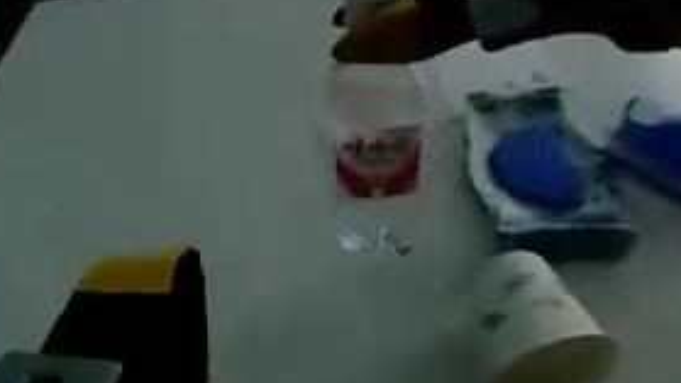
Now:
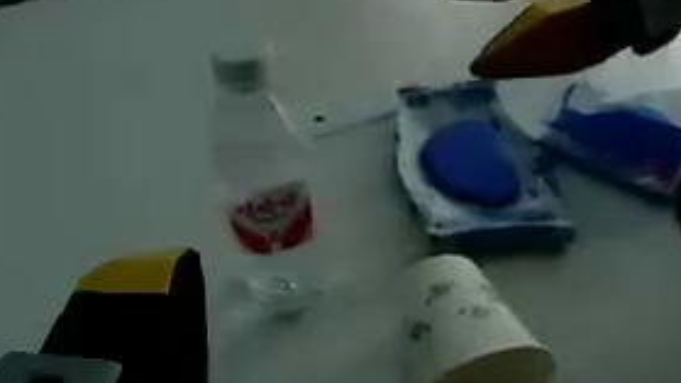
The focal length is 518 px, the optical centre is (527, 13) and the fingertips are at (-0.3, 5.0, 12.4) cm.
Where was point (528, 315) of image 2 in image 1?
[593, 307]
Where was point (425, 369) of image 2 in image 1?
[500, 353]
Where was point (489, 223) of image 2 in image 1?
[555, 224]
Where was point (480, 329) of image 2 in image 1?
[550, 318]
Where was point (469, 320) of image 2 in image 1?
[540, 311]
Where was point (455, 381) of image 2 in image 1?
[527, 364]
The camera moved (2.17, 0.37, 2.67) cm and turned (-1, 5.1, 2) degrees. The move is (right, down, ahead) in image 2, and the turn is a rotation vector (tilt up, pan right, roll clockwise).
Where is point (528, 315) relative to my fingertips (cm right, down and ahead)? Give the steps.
Match in image 1: (593, 307)
Lens distortion: too large to triangulate
Depth ≈ 28.9 cm
Right of the camera ≈ 0.1 cm
Down from the camera ≈ 19.2 cm
Offset = (right, down, depth) - fingertips = (0.1, 19.2, 28.9) - (-0.3, 5.0, 12.4) = (0.4, 14.2, 16.5) cm
If I closed now, would that point be between the fingertips? no
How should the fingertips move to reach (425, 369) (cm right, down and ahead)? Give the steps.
Match in image 1: (500, 353)
Lens distortion: too large to triangulate
Depth ≈ 20.3 cm
Right of the camera ≈ -4.9 cm
Down from the camera ≈ 17.2 cm
Offset = (right, down, depth) - fingertips = (-4.9, 17.2, 20.3) - (-0.3, 5.0, 12.4) = (-4.6, 12.2, 7.9) cm
If I closed now, would that point be between the fingertips? no
